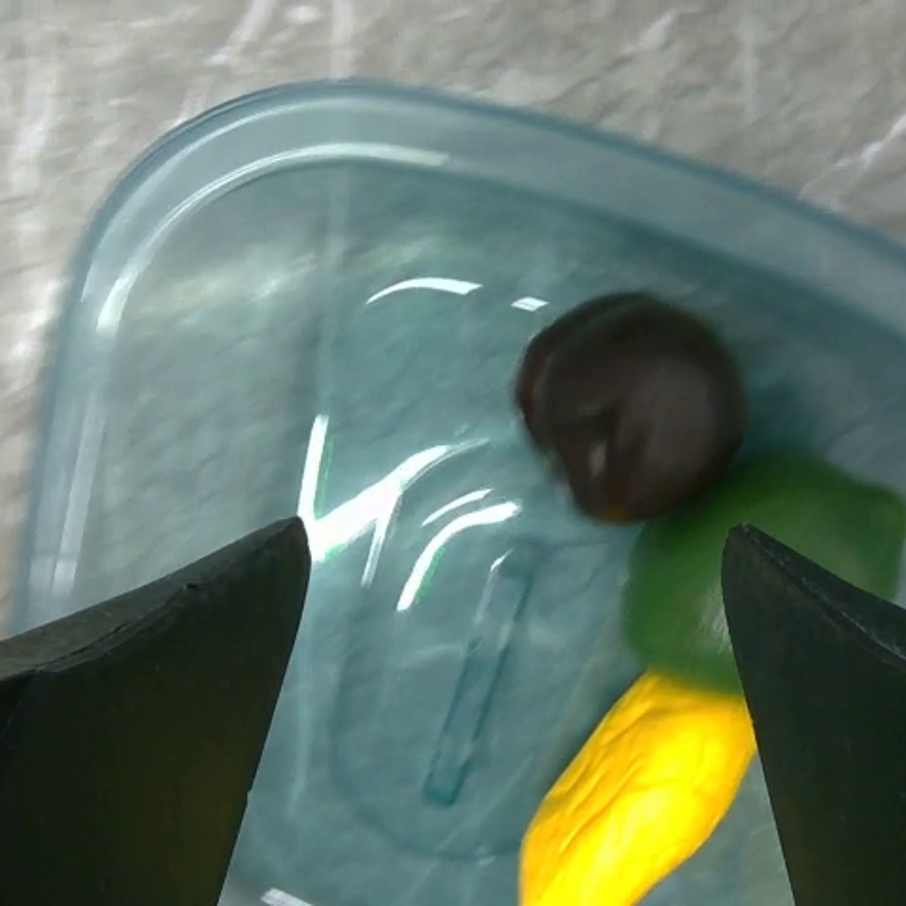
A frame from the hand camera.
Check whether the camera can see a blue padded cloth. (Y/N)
N
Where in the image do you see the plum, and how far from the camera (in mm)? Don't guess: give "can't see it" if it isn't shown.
x=633, y=404, 189 mm
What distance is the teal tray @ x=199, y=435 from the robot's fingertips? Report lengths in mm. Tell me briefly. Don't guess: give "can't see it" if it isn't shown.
About 163 mm straight-line.
